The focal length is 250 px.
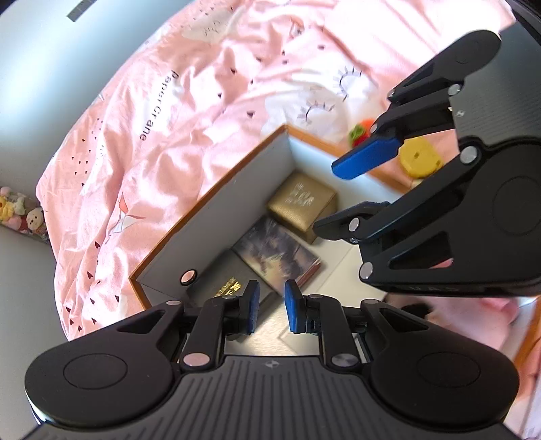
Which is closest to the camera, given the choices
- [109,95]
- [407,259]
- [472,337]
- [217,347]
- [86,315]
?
[217,347]

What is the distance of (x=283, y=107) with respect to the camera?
1.114ft

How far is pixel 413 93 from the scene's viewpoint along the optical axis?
110 millimetres

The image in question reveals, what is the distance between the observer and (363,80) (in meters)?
0.329

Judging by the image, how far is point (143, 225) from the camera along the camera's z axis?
0.358 m

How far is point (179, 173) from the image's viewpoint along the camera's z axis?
39.5 centimetres

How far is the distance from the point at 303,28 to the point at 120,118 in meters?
0.472

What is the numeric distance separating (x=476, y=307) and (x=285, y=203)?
0.222m

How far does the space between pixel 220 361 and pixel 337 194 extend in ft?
0.789

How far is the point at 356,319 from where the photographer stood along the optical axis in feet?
0.292

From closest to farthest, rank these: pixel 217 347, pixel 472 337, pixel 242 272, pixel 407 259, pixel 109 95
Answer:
1. pixel 217 347
2. pixel 407 259
3. pixel 472 337
4. pixel 242 272
5. pixel 109 95

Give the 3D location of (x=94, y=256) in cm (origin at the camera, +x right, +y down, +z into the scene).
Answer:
(-36.0, 6.2, 41.9)

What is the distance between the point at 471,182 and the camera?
63 millimetres

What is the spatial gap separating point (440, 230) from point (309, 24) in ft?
1.852

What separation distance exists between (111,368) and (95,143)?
860 millimetres

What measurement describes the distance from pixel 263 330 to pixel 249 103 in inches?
12.72

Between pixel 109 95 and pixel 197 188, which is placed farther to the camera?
pixel 109 95

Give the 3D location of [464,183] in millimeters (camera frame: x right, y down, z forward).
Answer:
(70, -15, 71)

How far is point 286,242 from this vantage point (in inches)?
11.14

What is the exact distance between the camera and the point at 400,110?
0.113 m

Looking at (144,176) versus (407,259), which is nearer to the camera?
(407,259)

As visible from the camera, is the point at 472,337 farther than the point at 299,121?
No

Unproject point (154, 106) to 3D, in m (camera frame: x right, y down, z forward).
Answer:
(-0.269, -0.273, 0.485)
